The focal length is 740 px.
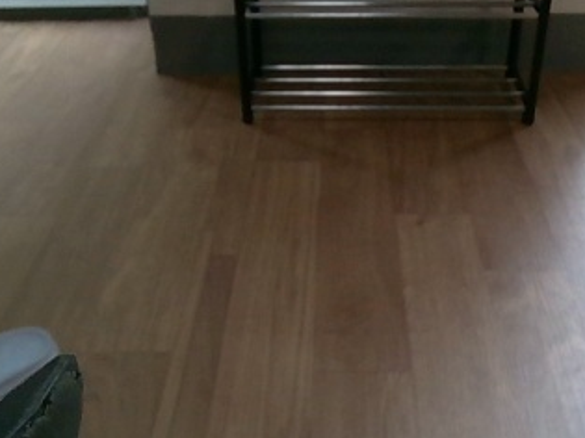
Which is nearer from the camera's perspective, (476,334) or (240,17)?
(476,334)

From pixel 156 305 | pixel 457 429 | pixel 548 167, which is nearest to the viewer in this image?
pixel 457 429

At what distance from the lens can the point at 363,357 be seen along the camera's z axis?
794 millimetres

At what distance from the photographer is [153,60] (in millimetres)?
1513

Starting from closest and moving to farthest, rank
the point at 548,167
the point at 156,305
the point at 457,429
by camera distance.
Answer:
the point at 457,429 → the point at 156,305 → the point at 548,167

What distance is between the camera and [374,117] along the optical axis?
1277 millimetres

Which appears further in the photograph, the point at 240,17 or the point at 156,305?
the point at 240,17

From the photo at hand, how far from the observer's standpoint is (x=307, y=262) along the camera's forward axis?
3.065 ft

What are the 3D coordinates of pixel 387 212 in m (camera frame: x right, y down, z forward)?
(0.132, -0.009, 1.022)

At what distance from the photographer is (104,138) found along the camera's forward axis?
1.232 m

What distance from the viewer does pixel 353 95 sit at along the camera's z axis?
1.351 m

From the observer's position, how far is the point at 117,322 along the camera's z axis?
855 mm

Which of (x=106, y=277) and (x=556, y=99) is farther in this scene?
(x=556, y=99)

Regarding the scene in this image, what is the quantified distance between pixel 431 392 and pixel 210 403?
0.224 metres

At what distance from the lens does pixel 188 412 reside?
2.434 ft

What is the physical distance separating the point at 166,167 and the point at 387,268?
16.04 inches

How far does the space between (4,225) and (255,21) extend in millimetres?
622

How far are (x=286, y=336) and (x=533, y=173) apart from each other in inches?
19.99

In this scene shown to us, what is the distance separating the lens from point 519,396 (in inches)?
29.14

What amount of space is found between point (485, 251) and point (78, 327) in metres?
0.505

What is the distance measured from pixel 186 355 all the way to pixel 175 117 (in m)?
0.590

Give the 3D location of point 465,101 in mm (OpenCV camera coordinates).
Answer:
(311, -212, 1318)

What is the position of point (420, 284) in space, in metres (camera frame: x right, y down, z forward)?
(0.155, 0.080, 0.891)
